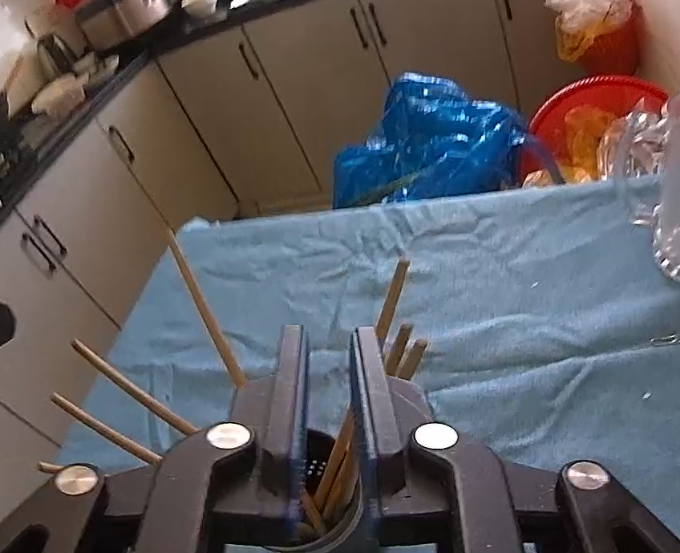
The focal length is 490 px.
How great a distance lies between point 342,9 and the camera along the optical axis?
3.975 feet

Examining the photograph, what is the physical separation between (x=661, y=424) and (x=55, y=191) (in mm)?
1281

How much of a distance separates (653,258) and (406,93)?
597 millimetres

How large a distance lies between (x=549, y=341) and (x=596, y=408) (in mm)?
72

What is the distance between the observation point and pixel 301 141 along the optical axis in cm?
160.5

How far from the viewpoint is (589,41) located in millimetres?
882

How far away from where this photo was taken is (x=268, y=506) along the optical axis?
0.070 m

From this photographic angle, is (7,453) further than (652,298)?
Yes

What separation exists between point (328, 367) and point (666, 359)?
11.52 inches

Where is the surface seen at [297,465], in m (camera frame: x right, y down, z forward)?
(-0.007, 0.032, 0.078)

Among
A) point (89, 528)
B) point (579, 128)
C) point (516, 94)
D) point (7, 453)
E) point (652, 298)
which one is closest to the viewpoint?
point (89, 528)

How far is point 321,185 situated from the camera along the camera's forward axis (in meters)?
1.740

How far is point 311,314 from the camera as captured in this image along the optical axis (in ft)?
1.616

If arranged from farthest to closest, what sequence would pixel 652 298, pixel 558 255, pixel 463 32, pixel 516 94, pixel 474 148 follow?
pixel 516 94
pixel 463 32
pixel 474 148
pixel 558 255
pixel 652 298

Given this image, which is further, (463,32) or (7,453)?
(463,32)

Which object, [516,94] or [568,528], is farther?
[516,94]

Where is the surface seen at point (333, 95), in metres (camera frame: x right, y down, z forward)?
(-0.017, -0.549, 1.436)

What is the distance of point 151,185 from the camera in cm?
142.9

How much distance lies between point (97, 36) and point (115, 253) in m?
0.756

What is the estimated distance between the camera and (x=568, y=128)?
0.771 m

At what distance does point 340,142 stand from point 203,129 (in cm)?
49.6

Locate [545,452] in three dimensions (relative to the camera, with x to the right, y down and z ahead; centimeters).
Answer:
(14.9, 13.2, 32.3)

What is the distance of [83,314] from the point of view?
1169 millimetres
